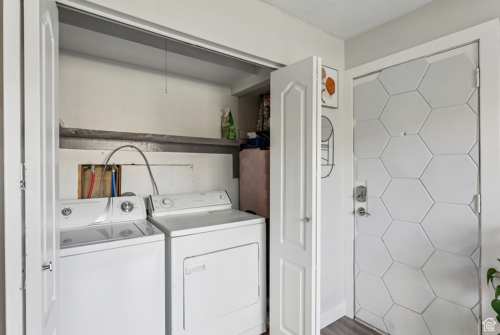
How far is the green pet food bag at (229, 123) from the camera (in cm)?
250.8
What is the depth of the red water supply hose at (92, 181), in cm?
190.5
